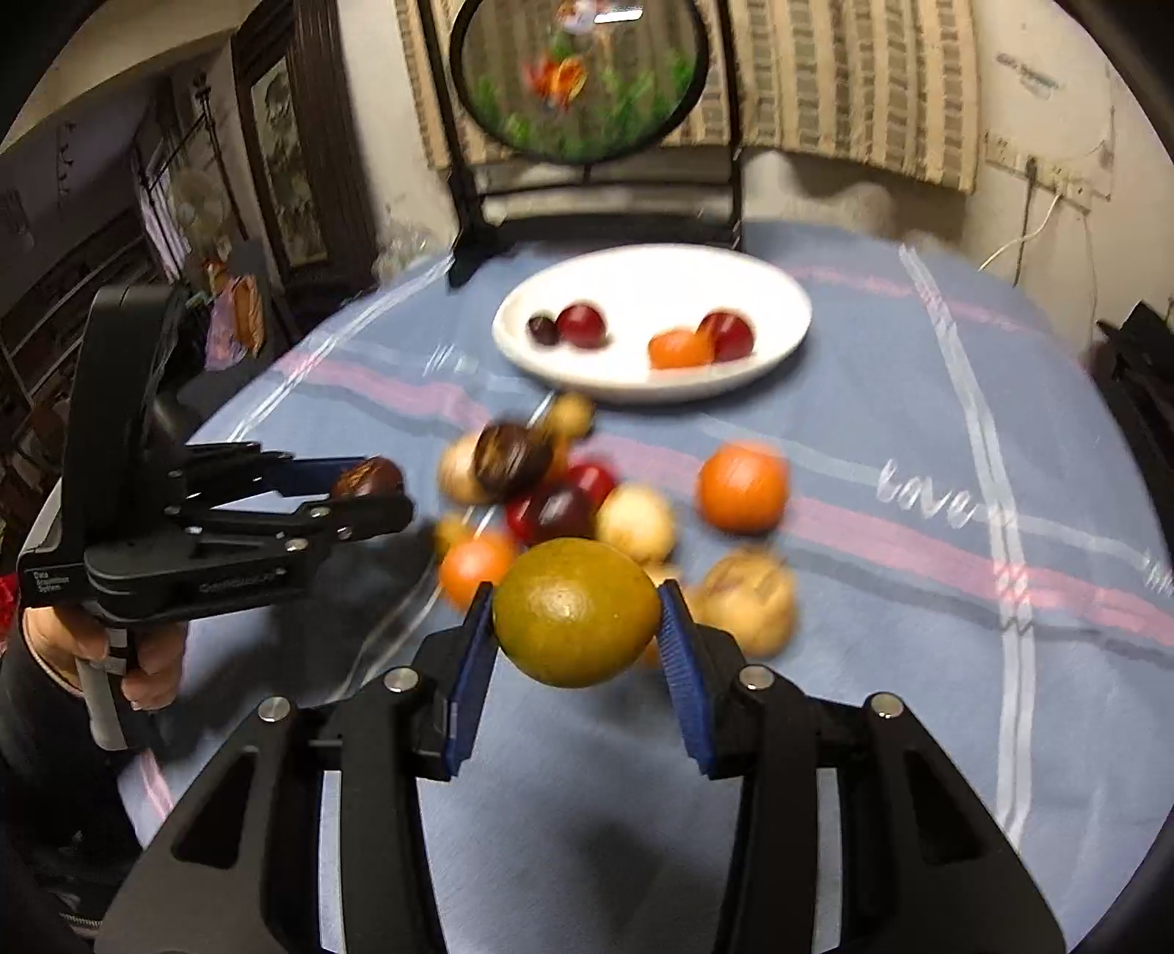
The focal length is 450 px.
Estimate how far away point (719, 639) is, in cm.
8.8
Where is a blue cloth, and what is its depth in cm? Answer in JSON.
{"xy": [593, 833], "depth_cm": 12.7}
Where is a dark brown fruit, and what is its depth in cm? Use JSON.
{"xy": [376, 475], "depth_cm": 18.5}
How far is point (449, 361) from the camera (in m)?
0.345
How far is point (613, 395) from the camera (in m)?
0.280
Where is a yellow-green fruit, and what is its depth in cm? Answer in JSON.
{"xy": [577, 610], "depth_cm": 9.0}
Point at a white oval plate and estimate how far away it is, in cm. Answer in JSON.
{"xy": [646, 289], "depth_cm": 40.4}
